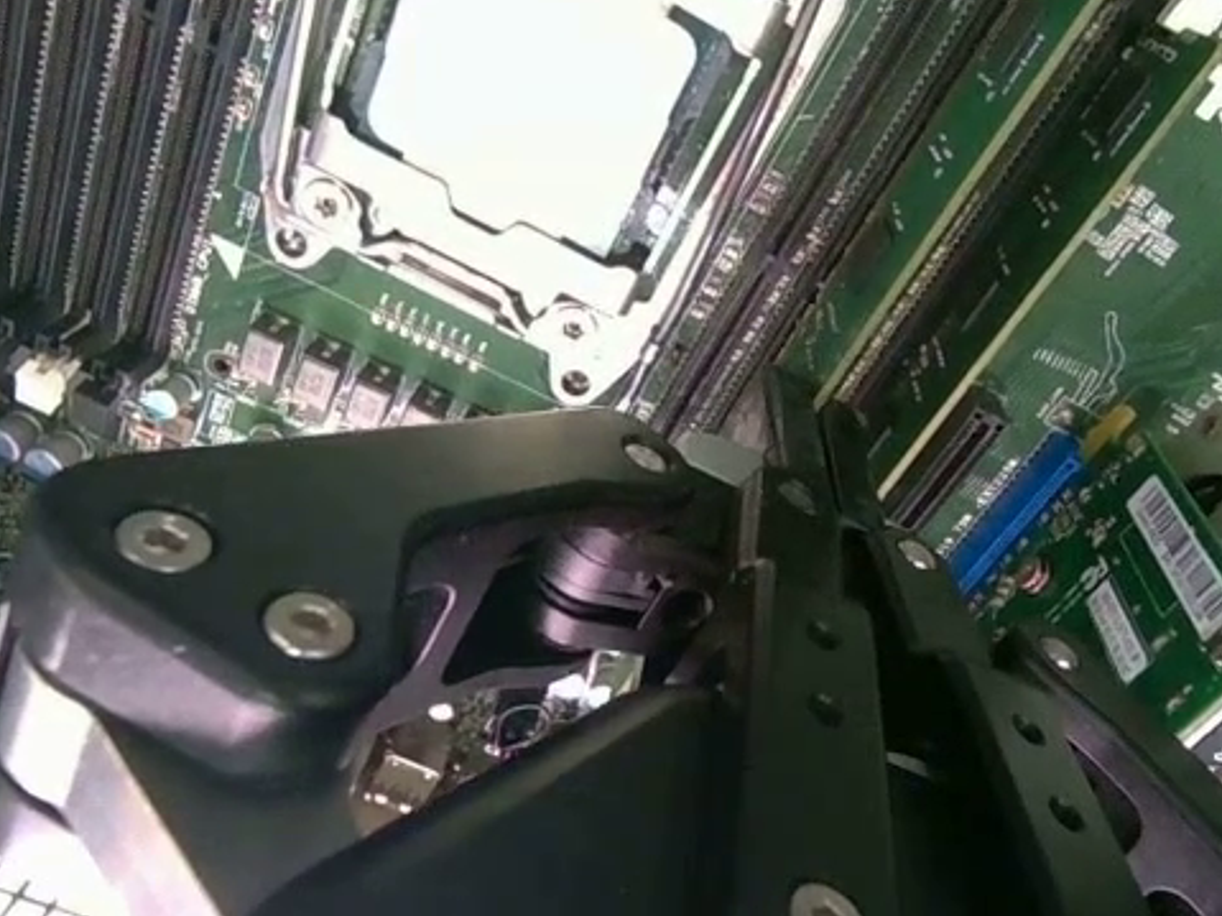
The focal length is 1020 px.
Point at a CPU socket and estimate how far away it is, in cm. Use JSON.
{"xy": [521, 67], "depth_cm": 15.5}
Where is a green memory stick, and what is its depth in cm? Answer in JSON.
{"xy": [952, 164], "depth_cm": 15.5}
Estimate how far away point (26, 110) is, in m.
0.17
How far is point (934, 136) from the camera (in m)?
0.16
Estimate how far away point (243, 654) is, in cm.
6.8
